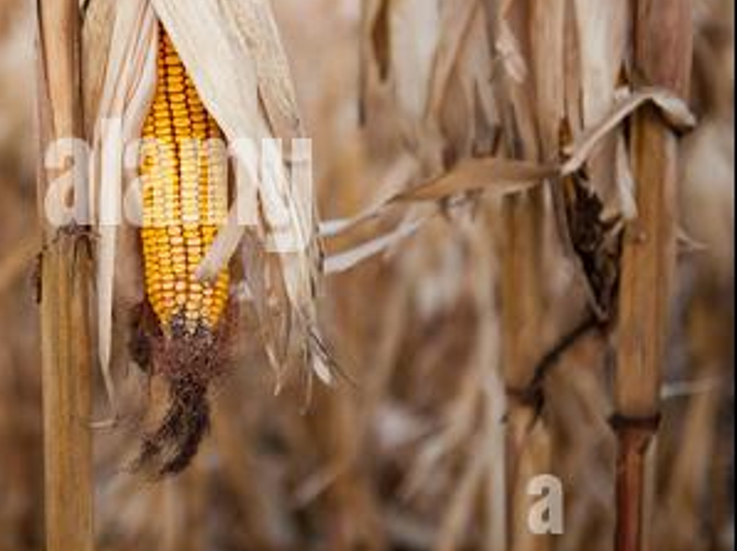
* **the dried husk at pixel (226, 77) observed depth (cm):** 97.8
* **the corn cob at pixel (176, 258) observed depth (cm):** 99.2
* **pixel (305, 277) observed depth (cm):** 99.6
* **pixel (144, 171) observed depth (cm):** 100.2
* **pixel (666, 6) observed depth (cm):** 116.9
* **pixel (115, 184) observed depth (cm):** 98.8
